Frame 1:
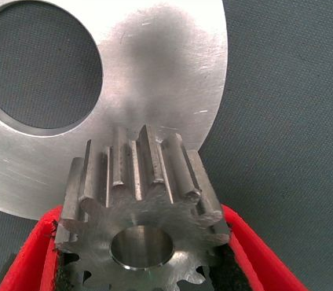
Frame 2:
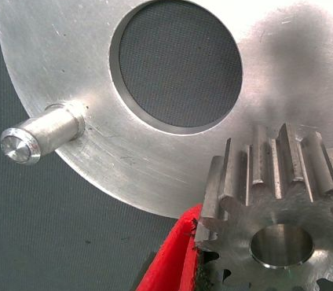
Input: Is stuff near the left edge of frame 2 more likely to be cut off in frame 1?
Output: Yes
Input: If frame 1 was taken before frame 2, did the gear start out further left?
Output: Yes
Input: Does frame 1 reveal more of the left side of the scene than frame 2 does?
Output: No
